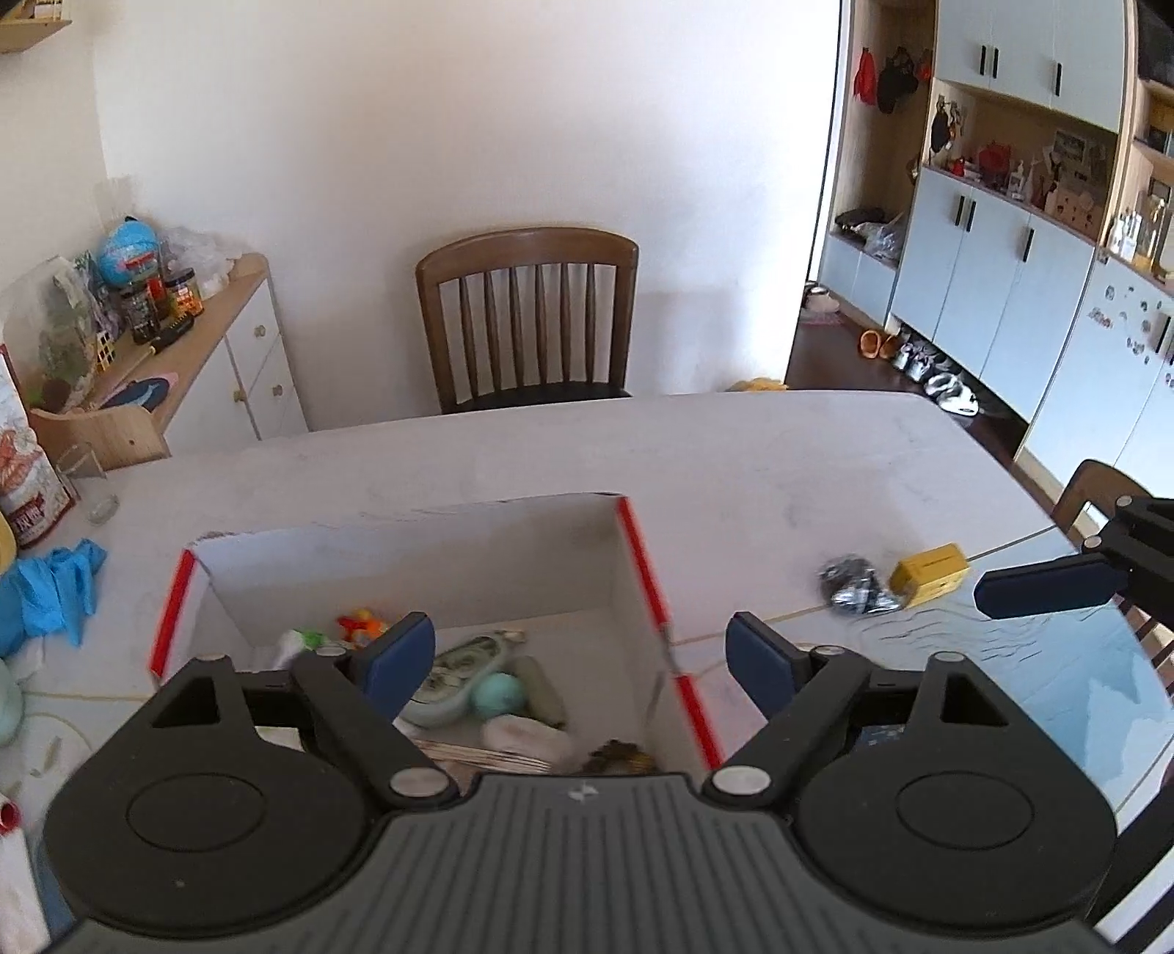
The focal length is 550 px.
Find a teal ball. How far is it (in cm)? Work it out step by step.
Pixel: (497, 694)
Opposite edges: (472, 699), (524, 689)
Size in the image = sqrt((524 - 472)^2 + (699 - 689)^2) = 53 px
Physical size: about 3.1 cm
Depth = focal length * physical size / size in the image = 550 * 3.1 / 53 = 32.2 cm
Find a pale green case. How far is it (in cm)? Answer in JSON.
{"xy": [458, 676], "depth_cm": 32.0}
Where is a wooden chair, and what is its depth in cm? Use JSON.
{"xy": [530, 316], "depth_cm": 114.1}
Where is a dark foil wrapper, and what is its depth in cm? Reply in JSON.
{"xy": [854, 583], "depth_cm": 37.7}
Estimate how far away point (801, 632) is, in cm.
37.2
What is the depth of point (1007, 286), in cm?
160.6
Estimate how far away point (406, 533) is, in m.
0.311
